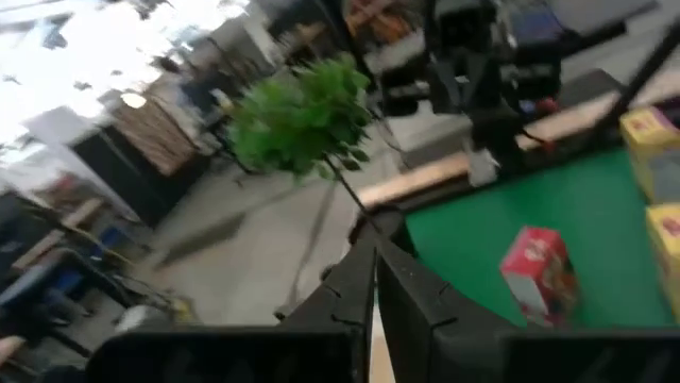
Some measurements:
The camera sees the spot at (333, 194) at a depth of 3.04 m.
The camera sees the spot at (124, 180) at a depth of 4.66 m.
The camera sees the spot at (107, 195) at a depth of 4.43 m.
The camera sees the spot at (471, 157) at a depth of 0.80 m.
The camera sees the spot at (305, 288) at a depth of 2.24 m.
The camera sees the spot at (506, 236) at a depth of 0.60 m.
